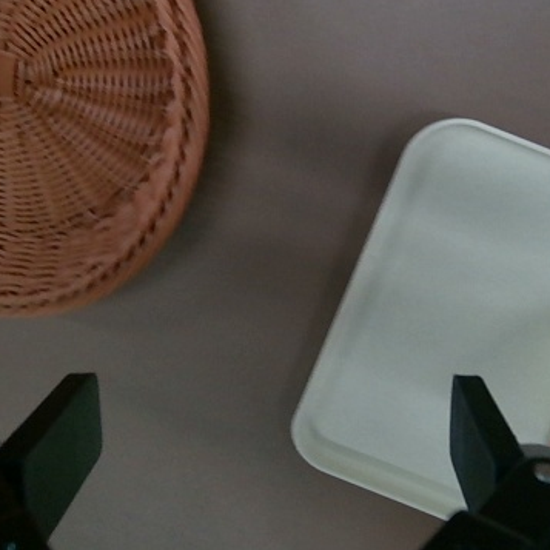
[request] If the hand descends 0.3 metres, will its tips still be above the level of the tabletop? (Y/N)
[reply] N
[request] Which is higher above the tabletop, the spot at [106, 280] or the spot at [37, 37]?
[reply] the spot at [106, 280]
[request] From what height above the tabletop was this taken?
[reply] 0.359 metres
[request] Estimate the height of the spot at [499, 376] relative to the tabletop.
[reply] 0.000 metres
